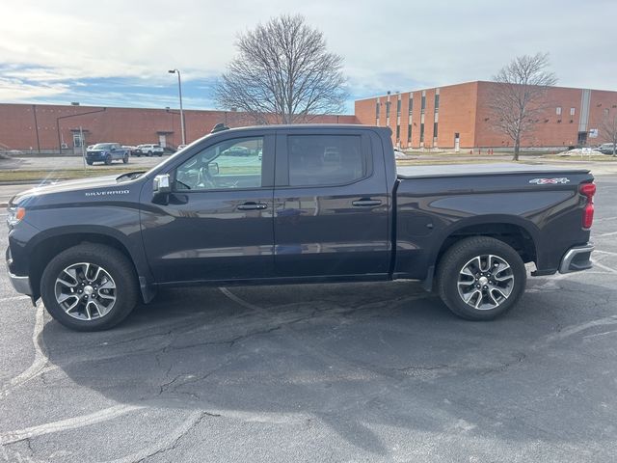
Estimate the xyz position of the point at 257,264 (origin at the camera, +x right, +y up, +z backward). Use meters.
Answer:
(-0.48, -0.32, -4.38)

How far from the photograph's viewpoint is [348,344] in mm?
4113

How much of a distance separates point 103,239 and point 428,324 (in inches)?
129

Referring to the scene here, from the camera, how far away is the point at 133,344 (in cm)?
416

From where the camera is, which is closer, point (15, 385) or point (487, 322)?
point (15, 385)

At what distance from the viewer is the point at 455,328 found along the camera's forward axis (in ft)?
14.7

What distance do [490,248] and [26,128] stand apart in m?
68.9

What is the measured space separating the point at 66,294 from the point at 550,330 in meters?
4.64

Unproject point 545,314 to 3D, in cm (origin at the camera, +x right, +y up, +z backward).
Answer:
(249, -88, -482)

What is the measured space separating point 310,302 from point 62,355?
2512mm

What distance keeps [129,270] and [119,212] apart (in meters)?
0.56

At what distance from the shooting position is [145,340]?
14.0 feet

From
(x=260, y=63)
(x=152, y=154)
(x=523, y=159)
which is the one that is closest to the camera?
(x=260, y=63)

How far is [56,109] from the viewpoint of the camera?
60.9 metres

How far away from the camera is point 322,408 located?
313cm

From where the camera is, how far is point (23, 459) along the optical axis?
2.63 metres

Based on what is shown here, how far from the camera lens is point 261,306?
5.12m

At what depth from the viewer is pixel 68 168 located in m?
32.0

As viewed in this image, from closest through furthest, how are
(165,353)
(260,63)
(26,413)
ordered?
(26,413), (165,353), (260,63)

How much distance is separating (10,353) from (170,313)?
1.47 m

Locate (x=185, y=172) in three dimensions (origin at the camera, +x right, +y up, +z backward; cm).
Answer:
(-115, 55, -429)

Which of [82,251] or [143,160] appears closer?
[82,251]

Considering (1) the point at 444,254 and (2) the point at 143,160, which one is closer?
(1) the point at 444,254
